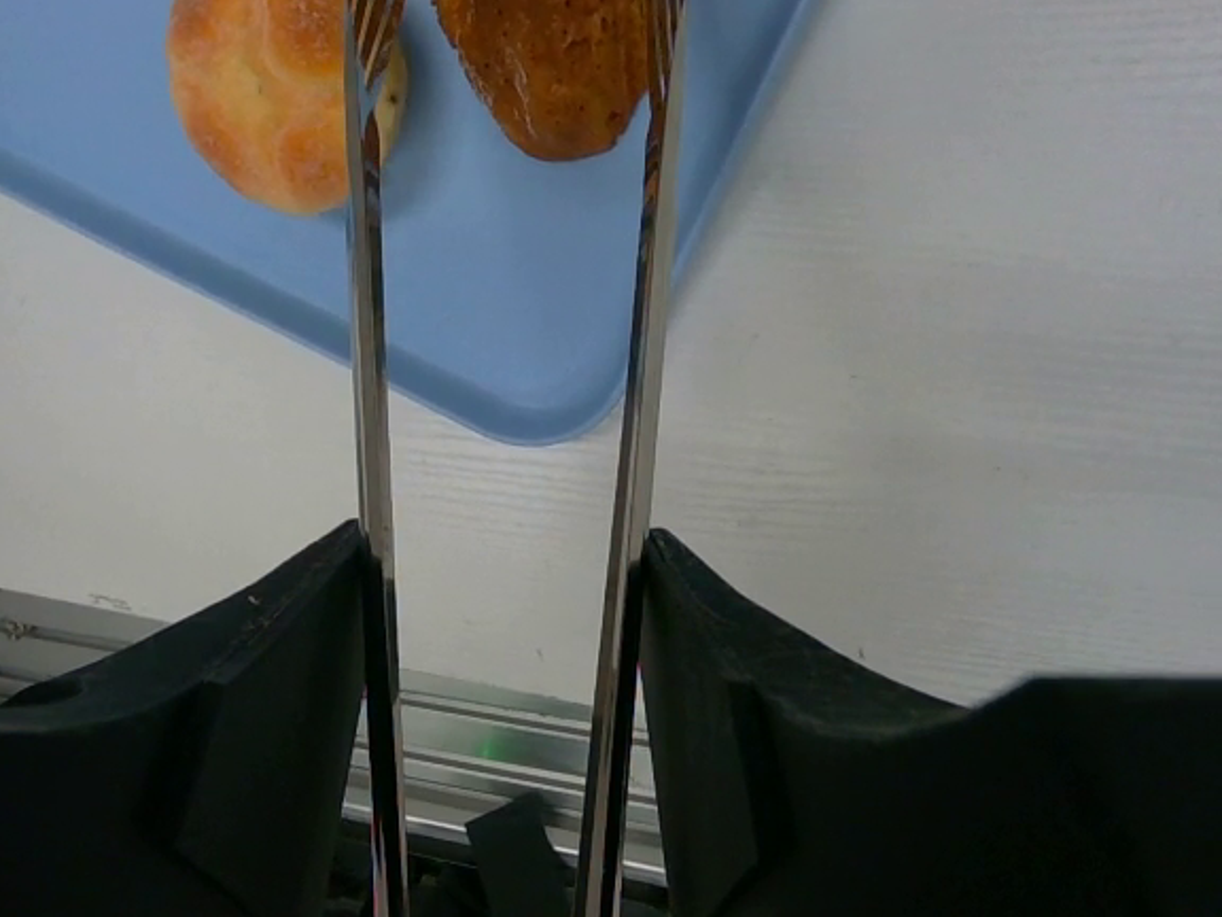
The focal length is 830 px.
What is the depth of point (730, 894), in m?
0.076
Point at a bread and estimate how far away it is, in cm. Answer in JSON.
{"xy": [539, 3], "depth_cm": 18.9}
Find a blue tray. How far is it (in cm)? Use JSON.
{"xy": [13, 35], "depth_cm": 25.8}
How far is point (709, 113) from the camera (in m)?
0.209
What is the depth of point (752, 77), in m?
0.203
